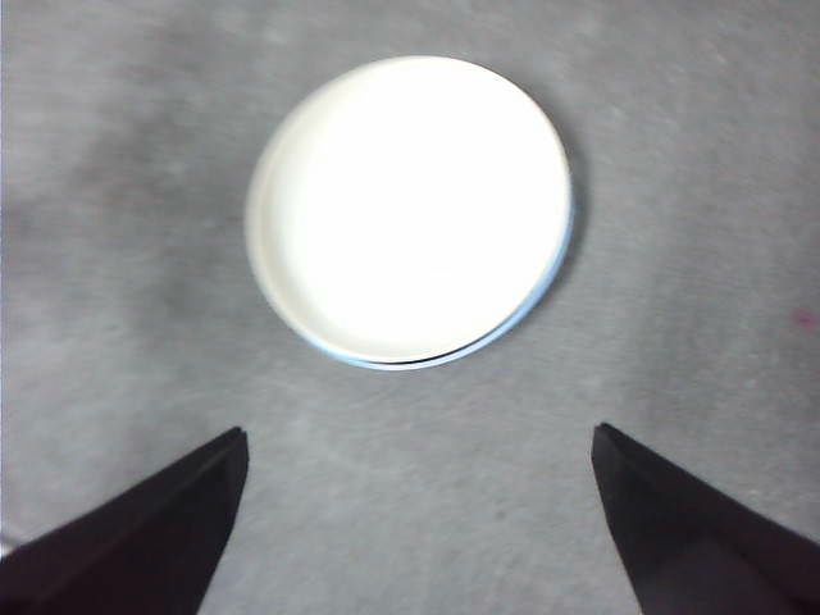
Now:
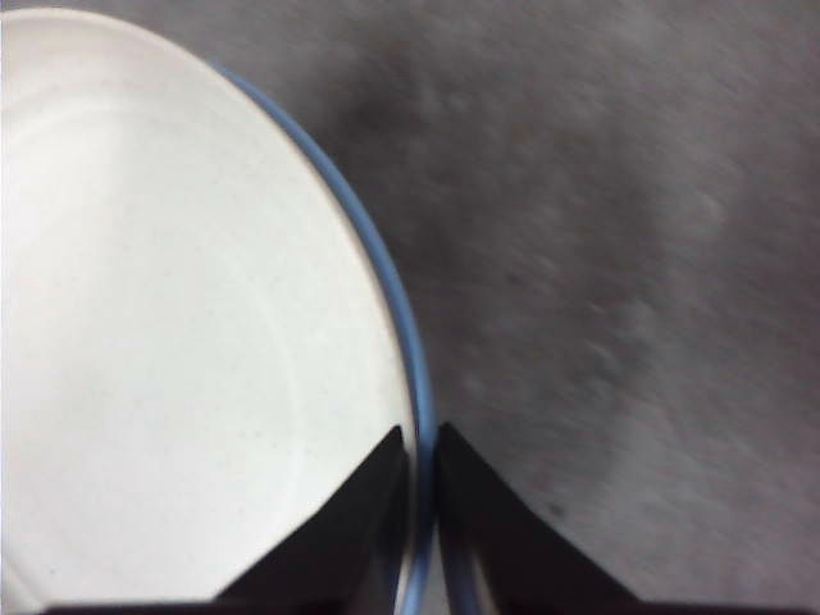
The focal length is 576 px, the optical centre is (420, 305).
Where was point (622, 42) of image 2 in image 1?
[569, 26]
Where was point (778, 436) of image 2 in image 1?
[634, 217]
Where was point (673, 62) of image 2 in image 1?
[595, 38]
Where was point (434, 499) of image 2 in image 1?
on the gripper
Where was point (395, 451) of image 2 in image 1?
on the gripper
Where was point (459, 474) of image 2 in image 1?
on the gripper
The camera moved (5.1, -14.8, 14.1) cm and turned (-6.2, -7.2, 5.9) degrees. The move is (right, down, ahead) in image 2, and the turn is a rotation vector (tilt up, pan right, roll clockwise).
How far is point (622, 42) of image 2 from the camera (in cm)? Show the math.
Same point in image 1: (569, 26)
Lens distortion: small
Without the rotation = (569, 26) rotated by (6.2, 7.2, -5.9) degrees = (625, -89)
Shift in y = -89 − 42 = -131 px
Pixels from centre = -89 − 305 = -394 px
Depth = (focal length × move down − pixels from centre × move ahead) / shift = (576 × (-14.8) − (-394) × 14.1) / (-131) = (-8524.8 − (-5555.4)) / (-131) = -2969.4 / (-131) = 22.7 cm
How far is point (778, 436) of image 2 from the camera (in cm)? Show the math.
Same point in image 1: (634, 217)
Lens distortion: small
Without the rotation = (634, 217) rotated by (6.2, 7.2, -5.9) degrees = (713, 117)
Shift in y = 117 − 436 = -319 px
Pixels from centre = 117 − 305 = -188 px
Depth = (focal length × move down − pixels from centre × move ahead) / shift = (576 × (-14.8) − (-188) × 14.1) / (-319) = (-8524.8 − (-2650.8)) / (-319) = -5874 / (-319) = 18.4 cm
